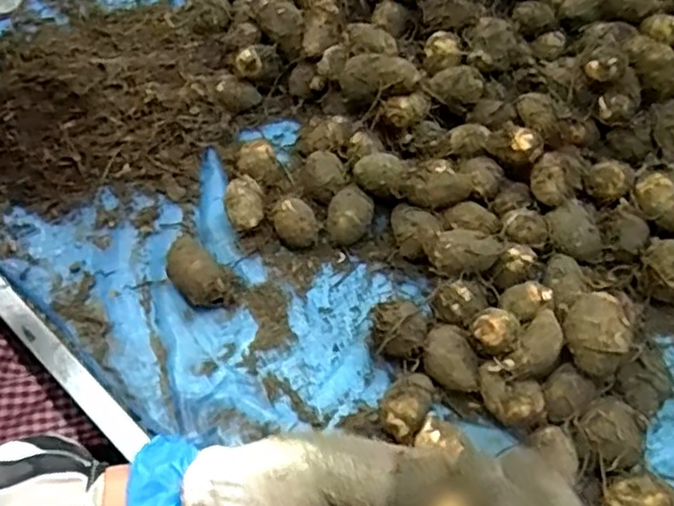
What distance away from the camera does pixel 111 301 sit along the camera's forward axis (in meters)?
0.546

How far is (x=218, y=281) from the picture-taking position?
528 mm

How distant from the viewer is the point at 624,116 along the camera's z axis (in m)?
0.584

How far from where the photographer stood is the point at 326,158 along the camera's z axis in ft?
1.892

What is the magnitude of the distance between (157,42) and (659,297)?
20.93 inches

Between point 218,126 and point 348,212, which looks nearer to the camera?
point 348,212

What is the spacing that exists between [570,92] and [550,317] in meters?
0.213

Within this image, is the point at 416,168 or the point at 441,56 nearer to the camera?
the point at 416,168

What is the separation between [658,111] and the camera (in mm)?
579

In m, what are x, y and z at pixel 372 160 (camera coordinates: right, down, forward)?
(0.029, -0.076, 0.555)

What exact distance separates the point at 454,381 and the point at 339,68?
294mm

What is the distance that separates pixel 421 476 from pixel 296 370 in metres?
0.239

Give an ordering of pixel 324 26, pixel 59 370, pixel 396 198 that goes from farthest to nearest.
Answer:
pixel 324 26 > pixel 396 198 > pixel 59 370

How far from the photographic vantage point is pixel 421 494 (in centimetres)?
28.7

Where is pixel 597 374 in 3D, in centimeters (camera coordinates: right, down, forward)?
(17.9, 8.3, 46.2)

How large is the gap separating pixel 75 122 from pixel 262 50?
0.183m

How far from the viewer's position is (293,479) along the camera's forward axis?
0.297 metres

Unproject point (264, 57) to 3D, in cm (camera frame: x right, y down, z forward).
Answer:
(-6.8, -18.3, 63.2)

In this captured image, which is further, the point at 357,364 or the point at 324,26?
the point at 324,26

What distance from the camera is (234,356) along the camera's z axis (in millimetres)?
524

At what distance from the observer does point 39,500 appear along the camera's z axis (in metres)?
0.300

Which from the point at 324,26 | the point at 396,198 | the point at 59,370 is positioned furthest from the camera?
the point at 324,26

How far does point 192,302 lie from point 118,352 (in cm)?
6.7
